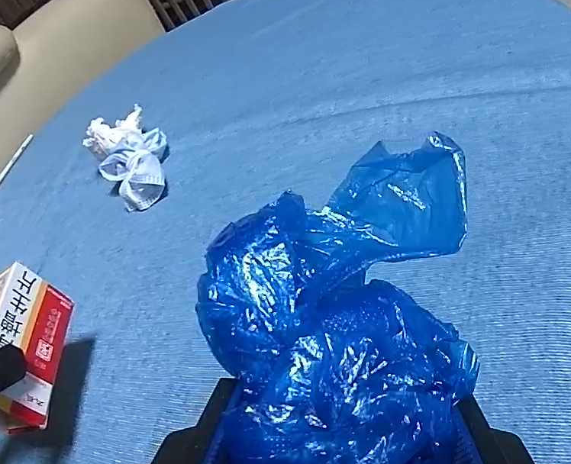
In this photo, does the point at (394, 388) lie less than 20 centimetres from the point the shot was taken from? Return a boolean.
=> True
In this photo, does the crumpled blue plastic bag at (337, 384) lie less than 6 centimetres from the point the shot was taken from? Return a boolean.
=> False
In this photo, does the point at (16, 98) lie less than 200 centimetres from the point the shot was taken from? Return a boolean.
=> True
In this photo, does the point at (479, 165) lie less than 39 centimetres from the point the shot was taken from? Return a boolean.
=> True
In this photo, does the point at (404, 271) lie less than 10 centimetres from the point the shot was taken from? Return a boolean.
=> False
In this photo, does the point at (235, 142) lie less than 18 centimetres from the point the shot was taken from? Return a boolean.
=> False
